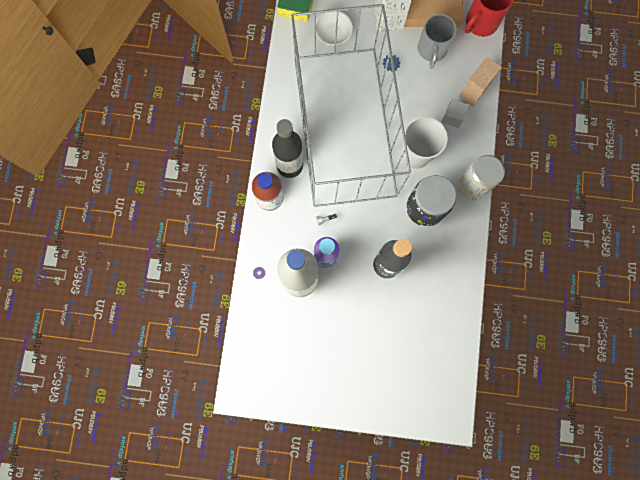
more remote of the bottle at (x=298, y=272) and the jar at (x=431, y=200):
The jar.
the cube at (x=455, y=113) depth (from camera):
126 centimeters.
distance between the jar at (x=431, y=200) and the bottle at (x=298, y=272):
34 centimeters.
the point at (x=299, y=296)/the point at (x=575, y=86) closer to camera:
The point at (x=299, y=296).
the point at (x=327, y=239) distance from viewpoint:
112 centimeters.
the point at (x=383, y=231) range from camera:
126 centimeters.
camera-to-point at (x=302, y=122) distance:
130 centimeters.
